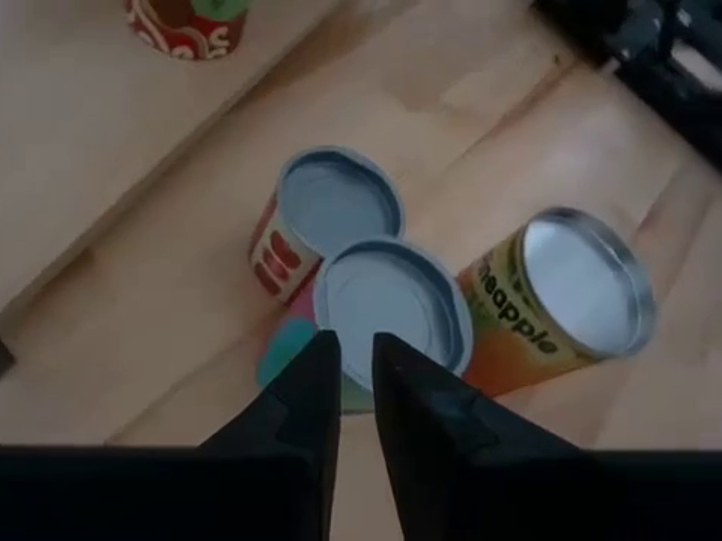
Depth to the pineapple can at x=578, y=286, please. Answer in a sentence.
That's 0.206 metres.
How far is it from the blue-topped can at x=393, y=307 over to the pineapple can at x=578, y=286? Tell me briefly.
Looks like 0.078 metres.
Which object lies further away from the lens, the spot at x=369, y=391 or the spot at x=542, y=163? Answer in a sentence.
I'd go with the spot at x=542, y=163.
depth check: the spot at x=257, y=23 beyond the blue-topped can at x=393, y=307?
yep
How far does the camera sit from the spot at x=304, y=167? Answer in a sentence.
I'd estimate 0.228 metres.
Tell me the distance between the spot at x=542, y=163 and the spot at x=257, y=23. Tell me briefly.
Straight line: 0.248 metres.
